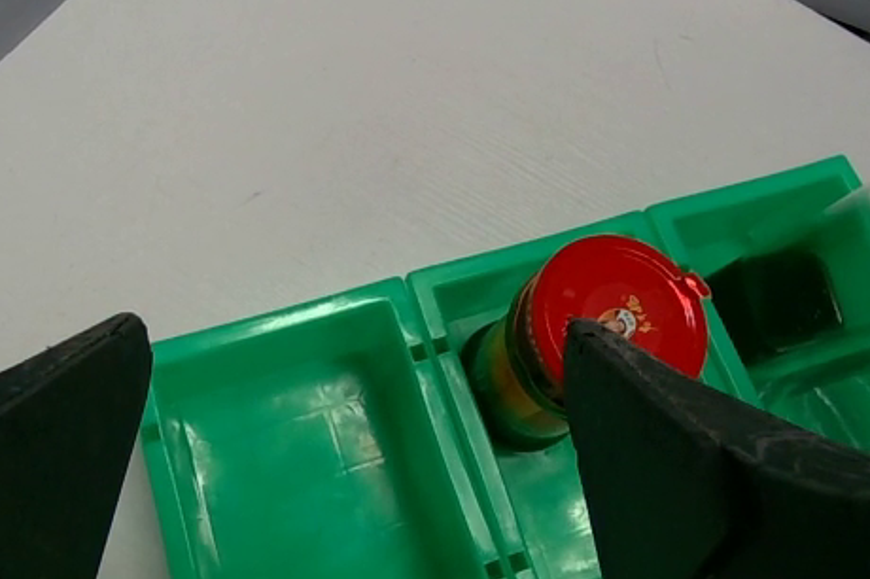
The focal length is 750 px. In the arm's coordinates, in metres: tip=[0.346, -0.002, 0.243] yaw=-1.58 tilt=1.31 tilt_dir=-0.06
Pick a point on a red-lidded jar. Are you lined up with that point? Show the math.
Red-lidded jar: at (617, 280)
Going straight down, the gripper lands at: (287, 475)
Error right in the image ~ 0.107 m
Error up in the image ~ 0.052 m
Image right, in the arm's axes = (cos(yaw), sin(yaw)) = (cos(-1.58), sin(-1.58)) = (-0.009, -1.000)
Image up, in the arm's axes = (-sin(yaw), cos(yaw)) = (1.000, -0.009)
Move = error right * image right + error up * image up = 0.107 * (-0.009, -1.000) + 0.052 * (1.000, -0.009) = (0.051, -0.107) m
New position = tip + move = (0.346, -0.002) + (0.051, -0.107) = (0.397, -0.109) m
Length of the move = sqrt(0.051**2 + (-0.107)**2) = 0.119 m
Lined up (within 0.02 m)? 0.119 >= 0.02, so no
